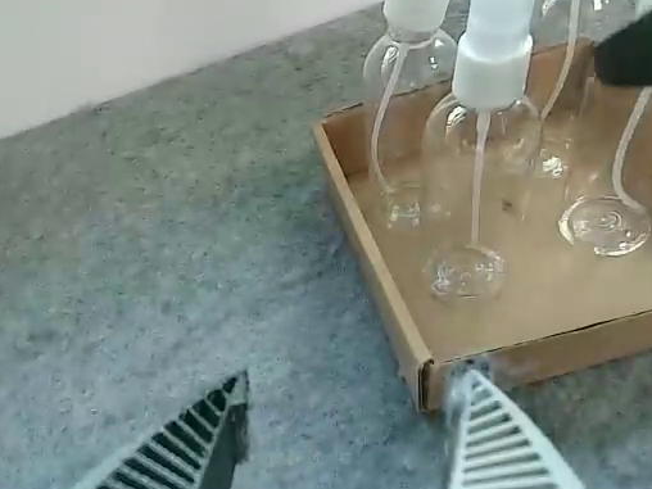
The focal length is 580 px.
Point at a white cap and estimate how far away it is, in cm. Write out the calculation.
Position in the image: (494, 45)
Edges: (458, 45), (530, 56)
Apparent size = sqrt((530 - 458)^2 + (56 - 45)^2) = 73 px
Actual size: about 2.2 cm
Depth = focal length * actual size / apparent size = 580 * 2.2 / 73 = 17.5 cm
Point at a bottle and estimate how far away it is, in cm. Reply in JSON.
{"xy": [484, 128], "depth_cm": 19.9}
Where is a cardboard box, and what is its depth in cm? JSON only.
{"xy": [571, 309], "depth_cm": 25.4}
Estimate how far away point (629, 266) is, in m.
0.261
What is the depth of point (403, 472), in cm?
22.9
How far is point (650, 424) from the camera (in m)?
0.222
